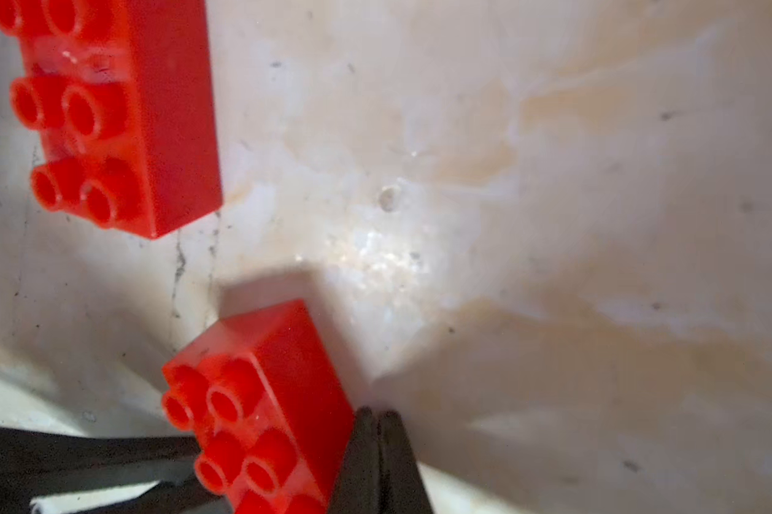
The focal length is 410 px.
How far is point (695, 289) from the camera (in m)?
0.065
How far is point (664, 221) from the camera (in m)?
0.064
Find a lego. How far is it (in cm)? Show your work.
Pixel: (258, 397)
Edge pixels: (197, 475), (349, 405)
Span in pixels = √((349 - 197)² + (475 - 405)²) = 167 px
True span ≈ 3.9 cm
Depth = focal length × true span / span in pixels = 410 × 3.9 / 167 = 9.6 cm
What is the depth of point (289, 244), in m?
0.096
